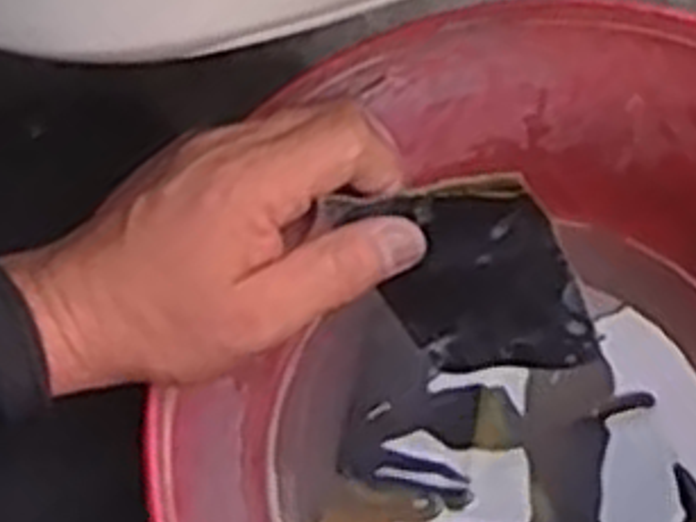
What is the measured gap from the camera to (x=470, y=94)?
23.03 inches

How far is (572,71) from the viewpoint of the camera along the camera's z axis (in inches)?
22.57

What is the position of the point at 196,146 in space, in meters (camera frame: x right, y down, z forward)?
(-0.048, -0.037, 0.457)

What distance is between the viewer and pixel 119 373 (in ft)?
1.54

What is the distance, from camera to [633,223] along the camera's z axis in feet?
2.36

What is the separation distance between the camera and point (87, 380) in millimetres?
469

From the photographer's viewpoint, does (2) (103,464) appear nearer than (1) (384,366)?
Yes

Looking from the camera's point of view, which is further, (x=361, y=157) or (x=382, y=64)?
(x=382, y=64)

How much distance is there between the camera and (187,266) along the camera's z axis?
0.45 metres

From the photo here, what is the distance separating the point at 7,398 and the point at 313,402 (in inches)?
12.31

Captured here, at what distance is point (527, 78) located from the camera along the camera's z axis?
578 mm

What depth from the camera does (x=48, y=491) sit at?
544mm

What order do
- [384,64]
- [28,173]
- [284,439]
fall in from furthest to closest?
1. [284,439]
2. [28,173]
3. [384,64]

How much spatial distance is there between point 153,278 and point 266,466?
11.91 inches

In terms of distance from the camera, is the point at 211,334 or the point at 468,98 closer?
the point at 211,334

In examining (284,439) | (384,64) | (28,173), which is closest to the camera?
(384,64)

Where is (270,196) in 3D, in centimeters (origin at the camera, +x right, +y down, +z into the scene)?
(-2.4, -2.0, 44.7)

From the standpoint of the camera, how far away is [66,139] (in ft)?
1.99

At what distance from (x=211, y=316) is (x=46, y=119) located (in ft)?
0.64

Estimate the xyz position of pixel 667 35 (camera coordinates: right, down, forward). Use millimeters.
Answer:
(120, -85, 523)

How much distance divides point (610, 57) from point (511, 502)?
26.1 centimetres

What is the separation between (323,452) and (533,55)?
277 millimetres

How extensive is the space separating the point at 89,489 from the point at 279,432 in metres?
0.21
